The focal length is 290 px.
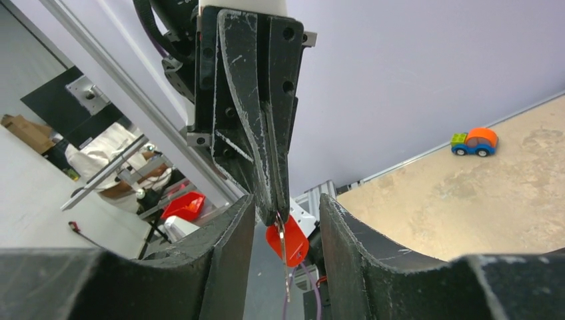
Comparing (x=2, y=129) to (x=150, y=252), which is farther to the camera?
(x=150, y=252)

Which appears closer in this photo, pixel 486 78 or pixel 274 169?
pixel 274 169

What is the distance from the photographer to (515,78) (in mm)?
745

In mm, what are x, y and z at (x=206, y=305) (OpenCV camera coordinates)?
(-18, 31, 63)

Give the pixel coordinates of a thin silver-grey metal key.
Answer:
[286,276]

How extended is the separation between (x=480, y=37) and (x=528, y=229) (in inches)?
17.89

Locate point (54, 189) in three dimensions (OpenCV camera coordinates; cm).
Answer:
(-198.6, 21.2, 243.0)

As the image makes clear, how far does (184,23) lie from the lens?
0.770 ft

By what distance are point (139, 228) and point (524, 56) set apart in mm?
3367

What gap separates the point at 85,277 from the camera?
32mm

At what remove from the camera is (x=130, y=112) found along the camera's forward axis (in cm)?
88.4

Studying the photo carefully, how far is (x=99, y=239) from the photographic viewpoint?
258.8cm

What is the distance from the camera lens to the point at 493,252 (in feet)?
1.76

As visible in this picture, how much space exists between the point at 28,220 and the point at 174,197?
1.47 meters

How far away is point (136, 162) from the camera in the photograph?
1210mm

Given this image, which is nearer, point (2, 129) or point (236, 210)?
point (236, 210)

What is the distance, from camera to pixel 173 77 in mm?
306

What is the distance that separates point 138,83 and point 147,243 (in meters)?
2.82
